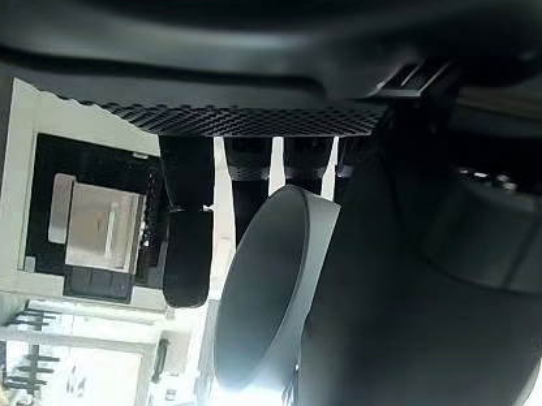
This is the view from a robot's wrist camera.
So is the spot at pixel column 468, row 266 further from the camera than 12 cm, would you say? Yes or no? no
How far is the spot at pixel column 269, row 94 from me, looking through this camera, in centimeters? 6.2 cm
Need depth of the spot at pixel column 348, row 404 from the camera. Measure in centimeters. 6.9 cm
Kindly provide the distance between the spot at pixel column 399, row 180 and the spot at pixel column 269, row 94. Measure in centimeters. 2.4 cm
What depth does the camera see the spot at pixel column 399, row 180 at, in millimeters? 58 mm
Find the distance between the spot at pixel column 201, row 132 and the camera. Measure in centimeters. 11.6 cm
